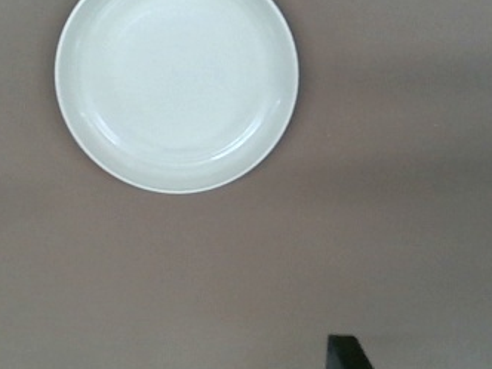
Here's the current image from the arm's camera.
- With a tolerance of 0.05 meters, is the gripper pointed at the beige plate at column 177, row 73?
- no
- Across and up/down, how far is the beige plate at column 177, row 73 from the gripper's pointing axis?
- Shift 0.006 meters to the left and 0.077 meters up.
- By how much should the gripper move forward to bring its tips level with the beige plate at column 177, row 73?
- 0.333 meters in the pointing direction.
